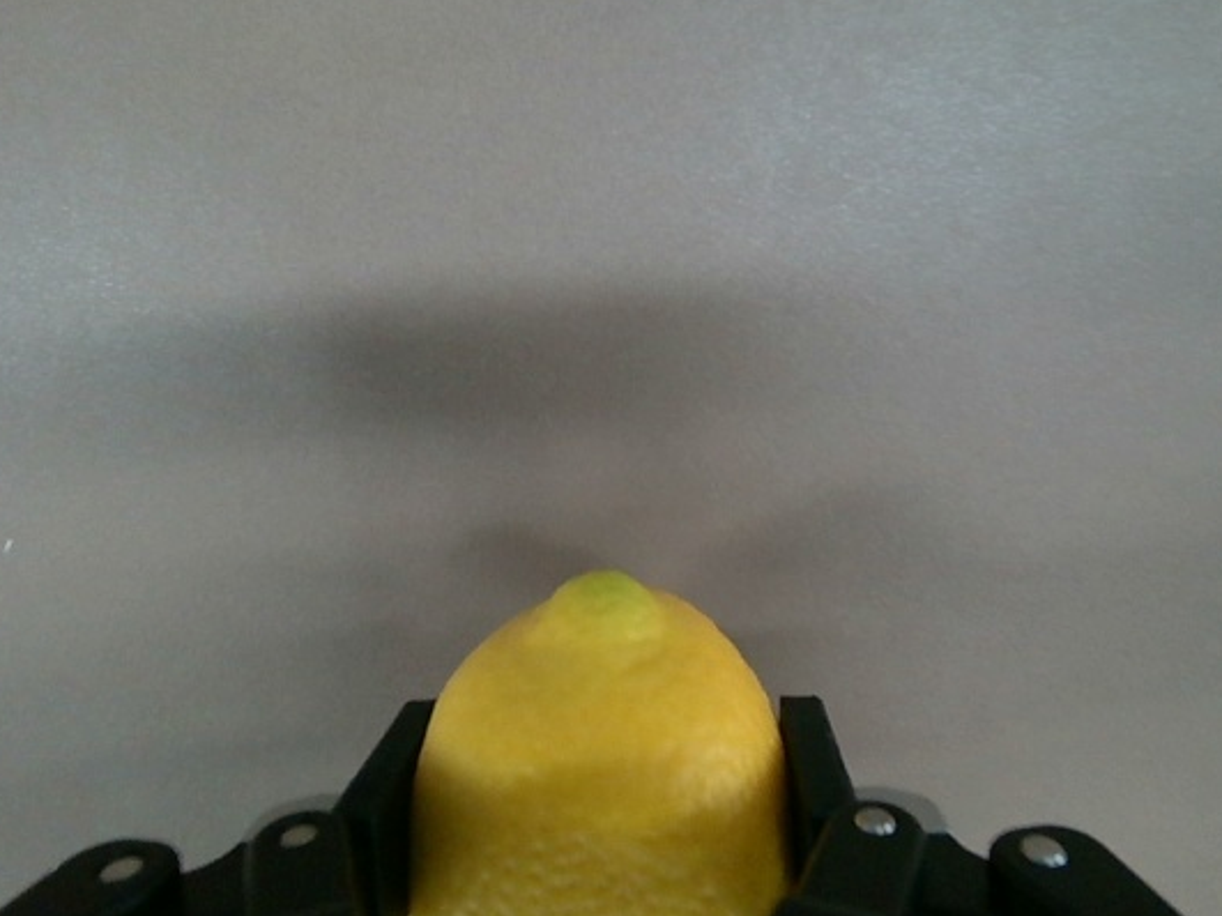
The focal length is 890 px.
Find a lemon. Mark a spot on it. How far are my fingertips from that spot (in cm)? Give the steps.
Where the fingertips would meet: pixel (612, 737), depth ~ 16.4 cm
Lemon: pixel (601, 788), depth ~ 11.2 cm
Ahead = object depth - fingertip depth = 11.2 - 16.4 = -5.2 cm
Right of the fingertips ~ 0.2 cm
Down from the fingertips ~ -1.3 cm
Straight-line distance = sqrt(ahead**2 + right**2 + down**2) = sqrt((-5.2)**2 + 0.2**2 + (-1.3)**2) = 5.4 cm
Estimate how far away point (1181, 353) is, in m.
0.181
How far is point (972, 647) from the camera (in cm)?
19.5
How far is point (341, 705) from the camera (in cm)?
20.4
